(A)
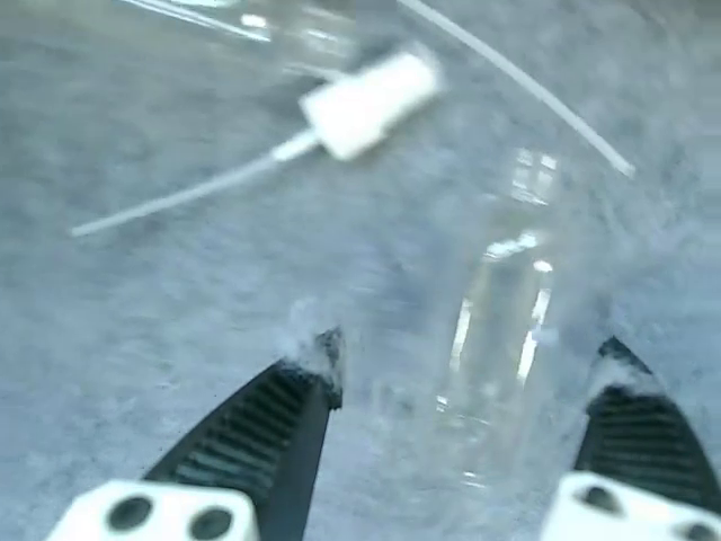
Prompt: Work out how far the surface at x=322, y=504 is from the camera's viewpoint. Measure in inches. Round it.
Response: Seen from the camera, the surface at x=322, y=504 lies at a depth of 9 inches.

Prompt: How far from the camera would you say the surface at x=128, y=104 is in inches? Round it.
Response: The camera is separated from the surface at x=128, y=104 by 7 inches.

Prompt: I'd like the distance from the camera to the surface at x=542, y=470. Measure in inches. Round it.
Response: The z-distance from the camera to the surface at x=542, y=470 is 8 inches.

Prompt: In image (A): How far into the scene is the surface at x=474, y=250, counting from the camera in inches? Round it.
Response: In camera coordinates, the surface at x=474, y=250 has a depth of 7 inches.

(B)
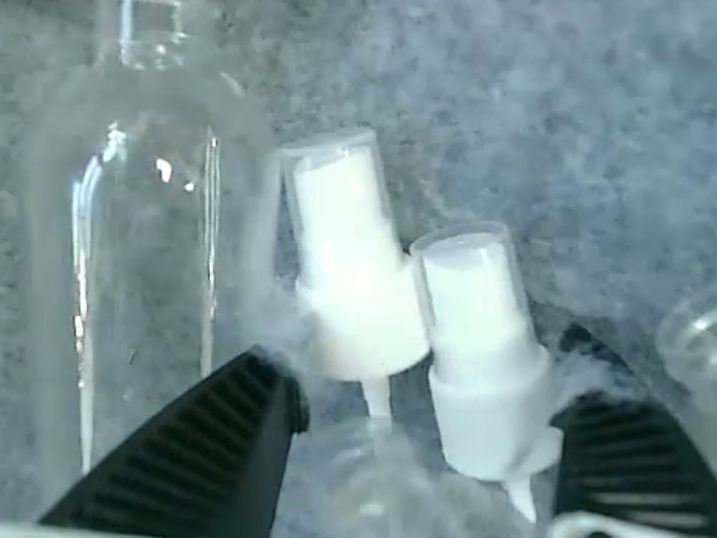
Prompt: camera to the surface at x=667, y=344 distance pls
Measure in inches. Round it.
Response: Along the camera's viewing axis, the surface at x=667, y=344 is 5 inches out.

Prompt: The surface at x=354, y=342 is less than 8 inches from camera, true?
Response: yes

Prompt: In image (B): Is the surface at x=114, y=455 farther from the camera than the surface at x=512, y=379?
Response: no

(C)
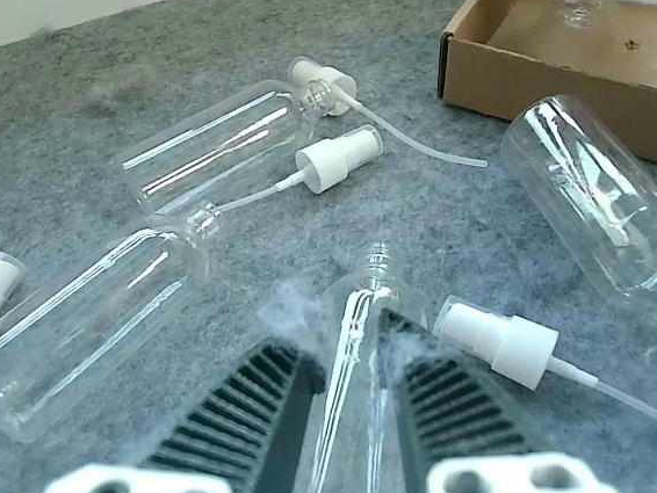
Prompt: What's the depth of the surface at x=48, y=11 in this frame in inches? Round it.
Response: The surface at x=48, y=11 appears at a camera distance of 15 inches.

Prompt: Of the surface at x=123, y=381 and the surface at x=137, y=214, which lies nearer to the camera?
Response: In the comparison between the surface at x=123, y=381 and the surface at x=137, y=214, the closer to the camera is the surface at x=123, y=381.

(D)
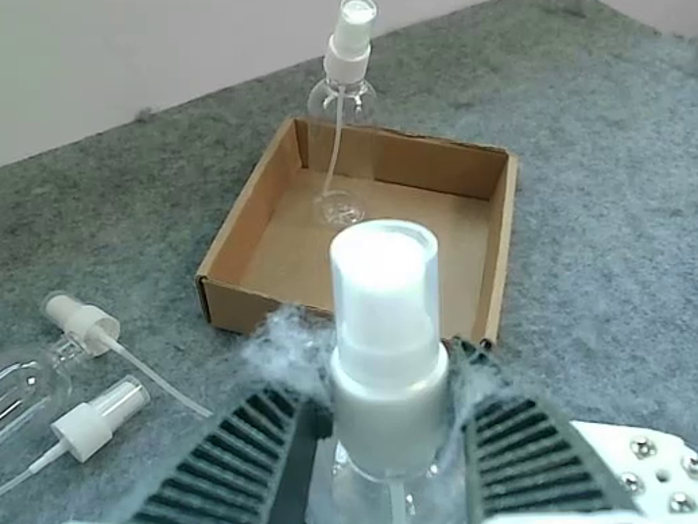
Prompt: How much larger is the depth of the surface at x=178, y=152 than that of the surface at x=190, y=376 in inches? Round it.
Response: The difference in camera distance, the surface at x=178, y=152 minus the surface at x=190, y=376, is 5 inches.

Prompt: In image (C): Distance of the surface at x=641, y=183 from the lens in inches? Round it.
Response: Relative to the camera, the surface at x=641, y=183 sits at a depth of 8 inches.

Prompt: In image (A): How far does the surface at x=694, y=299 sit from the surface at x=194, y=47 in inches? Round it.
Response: The Euclidean distance from the surface at x=194, y=47 to the surface at x=694, y=299 measures 8 inches.

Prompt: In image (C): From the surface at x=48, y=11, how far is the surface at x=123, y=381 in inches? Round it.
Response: The distance of the surface at x=48, y=11 from the surface at x=123, y=381 is about 12 inches.

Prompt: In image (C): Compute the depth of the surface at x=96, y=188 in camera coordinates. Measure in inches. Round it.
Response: The distance between the lens and the surface at x=96, y=188 is 11 inches.

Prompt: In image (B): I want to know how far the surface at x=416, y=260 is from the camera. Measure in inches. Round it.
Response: The surface at x=416, y=260 has a depth from the camera of 5 inches.

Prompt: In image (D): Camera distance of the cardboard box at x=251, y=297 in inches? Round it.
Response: The camera sees the cardboard box at x=251, y=297 at a depth of 12 inches.

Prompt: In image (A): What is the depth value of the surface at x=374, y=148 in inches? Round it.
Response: The depth of the surface at x=374, y=148 is 7 inches.

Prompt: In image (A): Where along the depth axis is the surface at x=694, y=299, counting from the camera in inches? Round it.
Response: The surface at x=694, y=299 has a depth from the camera of 7 inches.

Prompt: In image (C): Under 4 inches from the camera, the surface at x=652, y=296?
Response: no

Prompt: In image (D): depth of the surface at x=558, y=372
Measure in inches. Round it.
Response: The surface at x=558, y=372 appears at a camera distance of 13 inches.

